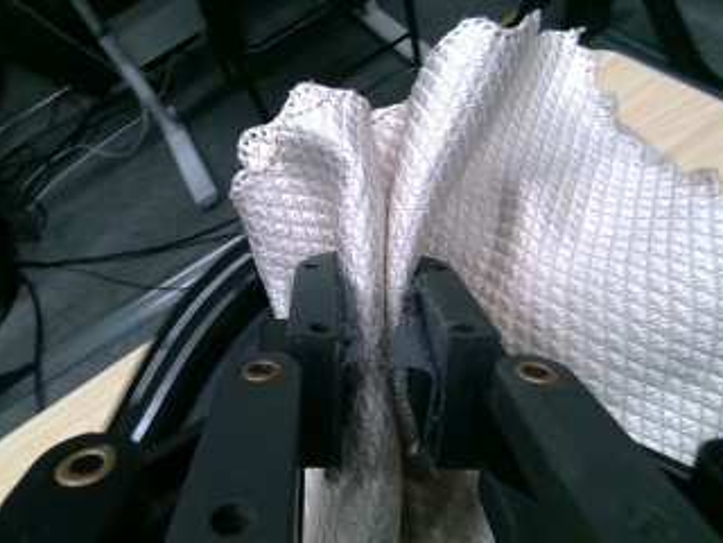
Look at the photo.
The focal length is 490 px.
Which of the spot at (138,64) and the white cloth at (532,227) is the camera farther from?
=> spot at (138,64)
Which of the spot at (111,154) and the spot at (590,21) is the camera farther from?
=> spot at (111,154)
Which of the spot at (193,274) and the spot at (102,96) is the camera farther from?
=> spot at (102,96)
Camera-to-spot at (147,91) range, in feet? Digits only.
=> 4.6
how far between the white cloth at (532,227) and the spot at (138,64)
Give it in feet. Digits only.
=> 5.1
